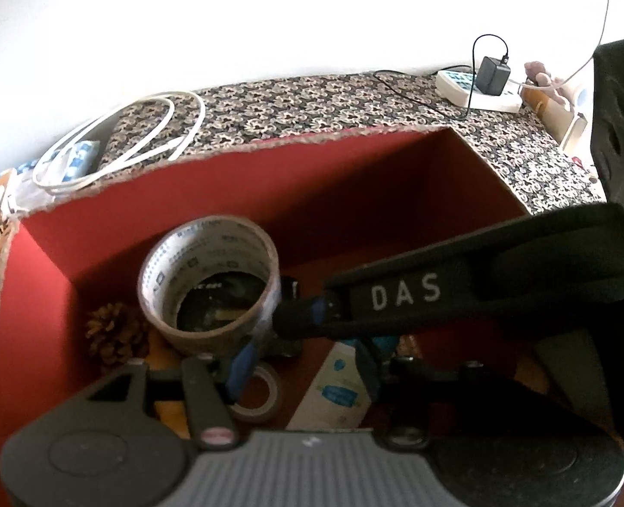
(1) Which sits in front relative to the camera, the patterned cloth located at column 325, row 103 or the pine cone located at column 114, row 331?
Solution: The pine cone
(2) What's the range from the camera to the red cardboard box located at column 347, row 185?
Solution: 20.6 cm
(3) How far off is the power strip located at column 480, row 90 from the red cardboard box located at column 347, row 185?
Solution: 43.5 cm
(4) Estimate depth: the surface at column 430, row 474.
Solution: 4.5 cm
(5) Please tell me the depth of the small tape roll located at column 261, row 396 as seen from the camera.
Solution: 19.1 cm
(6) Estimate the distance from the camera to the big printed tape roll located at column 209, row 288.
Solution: 22.0 cm
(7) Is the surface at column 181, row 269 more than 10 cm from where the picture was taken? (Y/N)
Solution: Y
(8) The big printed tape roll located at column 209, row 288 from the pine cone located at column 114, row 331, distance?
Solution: 7.7 cm
